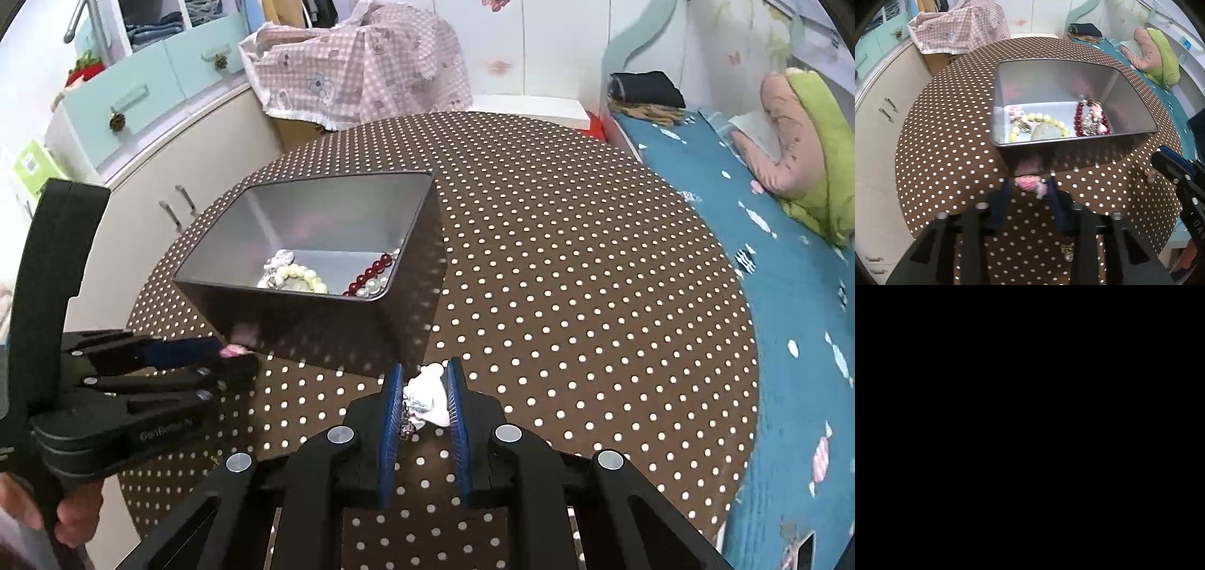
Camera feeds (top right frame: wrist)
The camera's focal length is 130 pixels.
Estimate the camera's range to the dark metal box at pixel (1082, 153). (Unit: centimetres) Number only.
10.4
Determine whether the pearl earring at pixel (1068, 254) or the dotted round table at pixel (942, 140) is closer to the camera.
pearl earring
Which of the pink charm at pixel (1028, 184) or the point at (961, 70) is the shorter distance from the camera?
pink charm at pixel (1028, 184)
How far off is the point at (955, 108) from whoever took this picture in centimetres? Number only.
17.4
